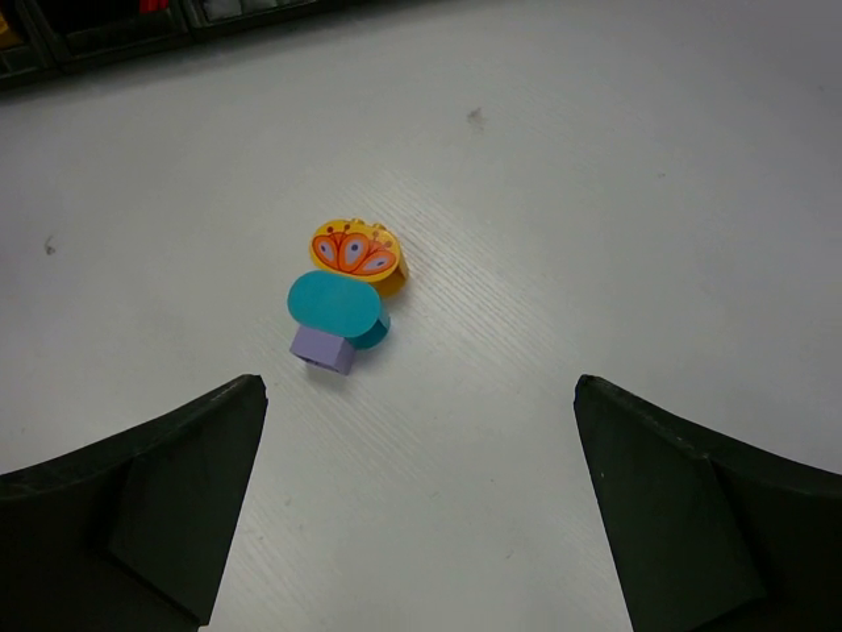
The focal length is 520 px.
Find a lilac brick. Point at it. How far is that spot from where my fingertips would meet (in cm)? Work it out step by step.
Where the fingertips would meet: at (416, 386), depth ≈ 14.9 cm
Lilac brick: at (317, 348), depth ≈ 32.1 cm
Ahead = object depth - fingertip depth = 32.1 - 14.9 = 17.2 cm
Right of the fingertips ≈ -6.1 cm
Down from the fingertips ≈ 0.0 cm
Straight-line distance = √(ahead² + right² + down²) = √(17.2² + (-6.1)² + 0.0²) = 18.2 cm
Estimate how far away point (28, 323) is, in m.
0.395
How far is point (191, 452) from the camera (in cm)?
10.5
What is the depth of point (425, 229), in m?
0.370
